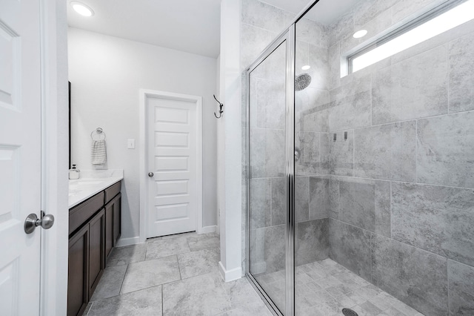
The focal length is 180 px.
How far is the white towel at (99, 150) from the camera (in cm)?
229.3
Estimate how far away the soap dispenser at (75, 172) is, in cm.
219.5
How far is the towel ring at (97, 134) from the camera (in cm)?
233.4
